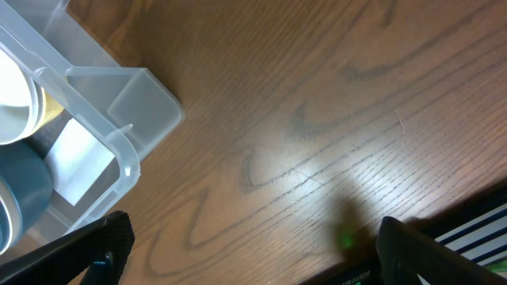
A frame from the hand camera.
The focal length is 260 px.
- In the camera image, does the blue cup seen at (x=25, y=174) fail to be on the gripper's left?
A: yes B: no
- B
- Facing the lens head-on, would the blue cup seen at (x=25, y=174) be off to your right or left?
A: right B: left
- A
